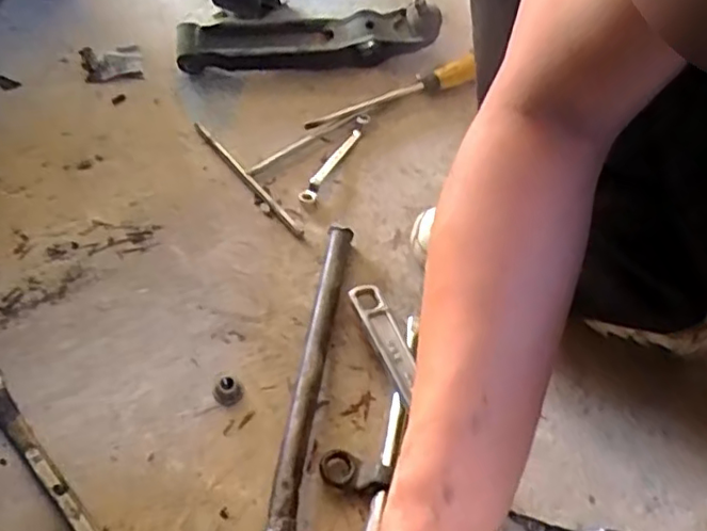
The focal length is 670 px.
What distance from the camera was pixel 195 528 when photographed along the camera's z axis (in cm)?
50.4

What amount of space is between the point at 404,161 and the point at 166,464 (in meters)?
0.394

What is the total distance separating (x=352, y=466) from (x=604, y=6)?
37.9 centimetres

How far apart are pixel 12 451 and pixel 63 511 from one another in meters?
0.073

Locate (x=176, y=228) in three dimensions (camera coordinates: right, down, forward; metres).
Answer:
(-0.176, -0.037, 0.663)

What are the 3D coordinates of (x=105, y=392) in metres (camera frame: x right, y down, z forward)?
(-0.208, 0.107, 0.561)

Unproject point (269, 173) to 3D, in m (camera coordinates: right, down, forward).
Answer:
(-0.090, -0.099, 0.710)

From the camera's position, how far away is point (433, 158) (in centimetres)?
73.6

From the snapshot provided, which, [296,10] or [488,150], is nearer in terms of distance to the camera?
[488,150]

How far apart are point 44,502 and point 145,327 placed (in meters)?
0.161

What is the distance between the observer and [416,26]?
2.622 feet

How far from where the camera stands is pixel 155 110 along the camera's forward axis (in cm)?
74.0

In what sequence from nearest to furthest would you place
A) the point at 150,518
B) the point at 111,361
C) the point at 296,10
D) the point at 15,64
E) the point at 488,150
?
the point at 488,150 → the point at 150,518 → the point at 111,361 → the point at 15,64 → the point at 296,10

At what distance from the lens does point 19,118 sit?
0.726 m

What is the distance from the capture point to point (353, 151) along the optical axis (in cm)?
73.4

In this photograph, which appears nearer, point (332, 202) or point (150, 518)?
point (150, 518)

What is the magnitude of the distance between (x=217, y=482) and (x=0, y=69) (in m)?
0.537

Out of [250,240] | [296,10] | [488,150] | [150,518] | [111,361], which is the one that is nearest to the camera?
[488,150]

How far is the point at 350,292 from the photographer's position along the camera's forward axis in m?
0.600

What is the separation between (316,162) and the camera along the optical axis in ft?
2.386

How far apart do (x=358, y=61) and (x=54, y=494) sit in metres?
0.555

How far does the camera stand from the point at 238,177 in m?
0.702

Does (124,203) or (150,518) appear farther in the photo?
(124,203)
